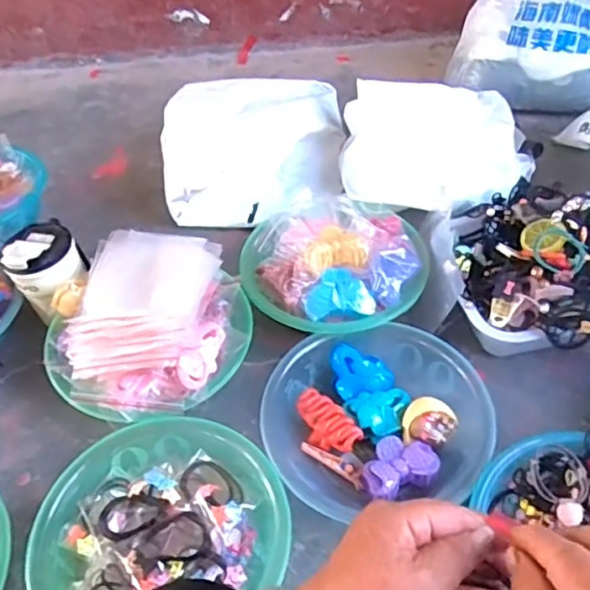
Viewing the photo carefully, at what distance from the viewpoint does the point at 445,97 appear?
1.006 m

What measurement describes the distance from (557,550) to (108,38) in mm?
1354

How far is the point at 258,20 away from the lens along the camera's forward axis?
4.290 feet

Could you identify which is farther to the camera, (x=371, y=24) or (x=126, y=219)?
(x=371, y=24)

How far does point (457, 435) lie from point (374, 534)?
39.0 centimetres

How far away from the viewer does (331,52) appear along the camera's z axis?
4.362 ft

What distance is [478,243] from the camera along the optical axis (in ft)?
2.681

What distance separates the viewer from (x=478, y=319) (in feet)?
2.406

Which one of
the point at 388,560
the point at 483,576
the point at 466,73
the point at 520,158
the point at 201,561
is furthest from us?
the point at 466,73

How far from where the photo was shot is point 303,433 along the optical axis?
70.5 centimetres

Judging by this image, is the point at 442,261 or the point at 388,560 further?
the point at 442,261

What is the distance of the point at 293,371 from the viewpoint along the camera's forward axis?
27.93 inches

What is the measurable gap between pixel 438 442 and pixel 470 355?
0.506 feet

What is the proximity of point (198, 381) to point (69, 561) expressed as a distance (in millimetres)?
214

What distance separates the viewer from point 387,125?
97.3 centimetres

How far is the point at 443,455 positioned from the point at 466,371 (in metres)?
0.095

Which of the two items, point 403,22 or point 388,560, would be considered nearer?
point 388,560

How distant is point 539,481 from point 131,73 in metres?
1.125

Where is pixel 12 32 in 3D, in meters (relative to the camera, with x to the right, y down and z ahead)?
(-0.587, -0.545, 1.280)

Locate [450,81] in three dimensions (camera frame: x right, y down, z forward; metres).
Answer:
(0.294, -0.402, 1.163)

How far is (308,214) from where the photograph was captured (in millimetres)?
843

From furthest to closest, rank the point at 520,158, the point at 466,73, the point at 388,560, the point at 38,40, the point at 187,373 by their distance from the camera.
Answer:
the point at 38,40
the point at 466,73
the point at 520,158
the point at 187,373
the point at 388,560

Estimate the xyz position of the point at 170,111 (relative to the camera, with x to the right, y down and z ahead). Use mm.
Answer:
(-208, -307, 1029)
